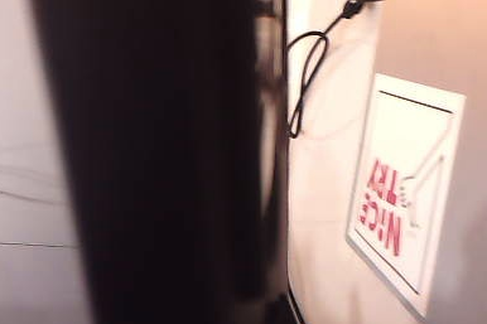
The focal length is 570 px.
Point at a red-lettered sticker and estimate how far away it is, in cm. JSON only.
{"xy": [401, 189], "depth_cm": 26.1}
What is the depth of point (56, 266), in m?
1.15
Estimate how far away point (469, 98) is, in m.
0.22
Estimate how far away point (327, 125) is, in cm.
43.9
